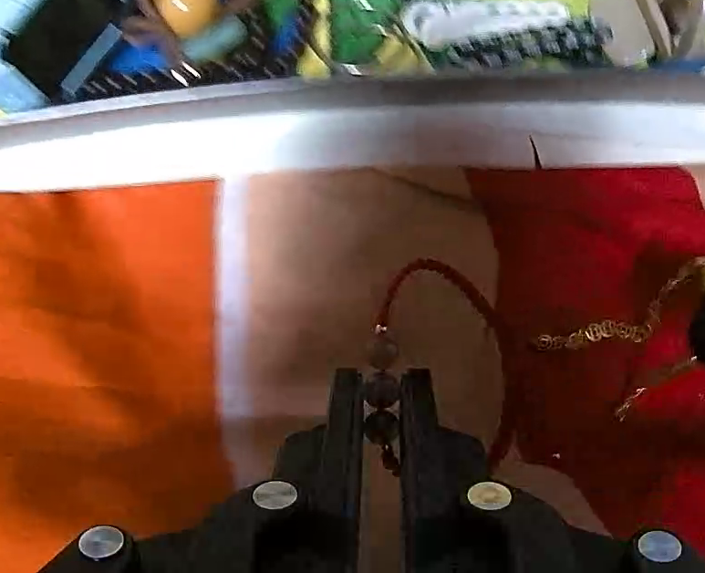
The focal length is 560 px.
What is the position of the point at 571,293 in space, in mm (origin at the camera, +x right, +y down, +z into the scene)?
(68, 3, 166)

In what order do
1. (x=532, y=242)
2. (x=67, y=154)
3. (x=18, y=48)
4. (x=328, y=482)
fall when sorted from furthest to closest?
(x=532, y=242), (x=67, y=154), (x=18, y=48), (x=328, y=482)

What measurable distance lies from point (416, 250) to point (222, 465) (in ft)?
0.268

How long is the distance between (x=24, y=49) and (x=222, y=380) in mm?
105

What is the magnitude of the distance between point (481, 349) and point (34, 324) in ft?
0.412

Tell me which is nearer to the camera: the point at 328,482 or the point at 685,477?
the point at 328,482

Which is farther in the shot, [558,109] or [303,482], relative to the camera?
[558,109]

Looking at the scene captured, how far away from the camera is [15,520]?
0.330ft

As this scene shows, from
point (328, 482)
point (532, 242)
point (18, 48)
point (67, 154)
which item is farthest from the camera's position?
point (532, 242)

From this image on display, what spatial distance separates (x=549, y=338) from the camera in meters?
0.162

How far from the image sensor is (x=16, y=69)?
12.3 centimetres

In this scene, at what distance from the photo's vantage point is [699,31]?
131 mm

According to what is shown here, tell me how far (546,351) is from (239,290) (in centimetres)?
9.2

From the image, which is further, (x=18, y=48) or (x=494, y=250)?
(x=494, y=250)

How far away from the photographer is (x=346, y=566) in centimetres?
7.4

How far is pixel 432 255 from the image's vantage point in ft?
0.539

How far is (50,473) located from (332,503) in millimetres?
73

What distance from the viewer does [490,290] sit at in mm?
166

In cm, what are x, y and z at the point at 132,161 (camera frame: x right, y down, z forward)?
(-6.5, -3.6, 15.3)

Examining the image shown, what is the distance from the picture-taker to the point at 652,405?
0.155 m

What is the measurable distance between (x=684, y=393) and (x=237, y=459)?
13.7cm

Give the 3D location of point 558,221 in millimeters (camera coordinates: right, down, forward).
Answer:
(66, -20, 170)

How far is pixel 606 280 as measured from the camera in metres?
0.166
